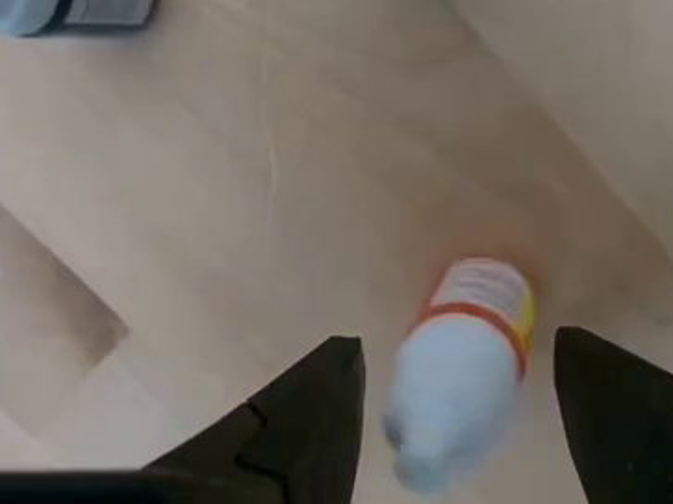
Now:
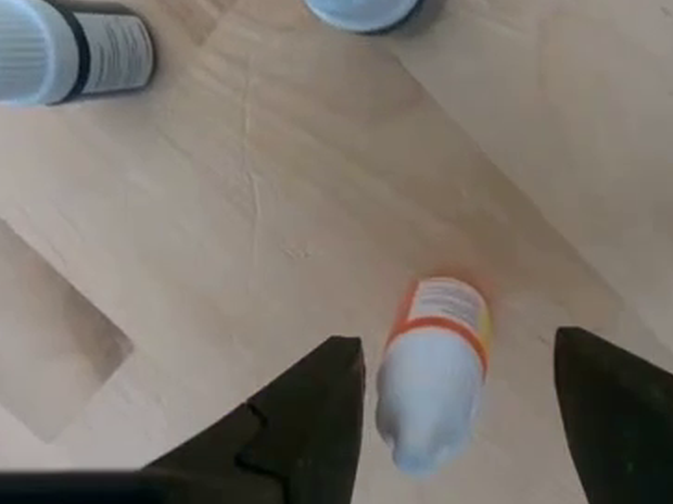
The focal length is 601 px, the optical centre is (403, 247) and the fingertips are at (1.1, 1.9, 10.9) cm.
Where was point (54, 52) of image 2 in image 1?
out of view
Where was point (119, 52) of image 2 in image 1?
out of view
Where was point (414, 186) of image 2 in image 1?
[458, 150]
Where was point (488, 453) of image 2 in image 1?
[523, 459]
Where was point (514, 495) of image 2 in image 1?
out of view
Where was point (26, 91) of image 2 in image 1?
out of view
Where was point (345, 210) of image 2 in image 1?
[375, 177]
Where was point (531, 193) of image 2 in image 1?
[595, 160]
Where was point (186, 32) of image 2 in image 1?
out of view
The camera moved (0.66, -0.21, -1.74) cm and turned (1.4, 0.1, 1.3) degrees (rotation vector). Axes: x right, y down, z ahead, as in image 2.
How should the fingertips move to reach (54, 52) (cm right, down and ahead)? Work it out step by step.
In image 1: out of view, so can't triangulate
Depth ≈ 9.4 cm
Right of the camera = (x - centre x) × depth / focal length = (54 - 403) × 9.4 / 601 = -5.5 cm
Down from the camera = (y - centre y) × depth / focal length = (52 - 247) × 9.4 / 601 = -3.0 cm
From the fingertips = (right, down, depth) - fingertips = (-5.5, -3.0, 9.4) - (1.1, 1.9, 10.9) = (-6.6, -4.9, -1.5) cm
Between the fingers? no
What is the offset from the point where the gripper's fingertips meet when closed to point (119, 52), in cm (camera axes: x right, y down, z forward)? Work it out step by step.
In image 1: out of view, so can't triangulate
Depth ≈ 10.8 cm
Right of the camera = (x - centre x) × depth / focal length = (119 - 403) × 10.8 / 601 = -5.1 cm
Down from the camera = (y - centre y) × depth / focal length = (52 - 247) × 10.8 / 601 = -3.5 cm
From the fingertips = (right, down, depth) - fingertips = (-5.1, -3.5, 10.8) - (1.1, 1.9, 10.9) = (-6.2, -5.4, -0.1) cm
Between the fingers? no
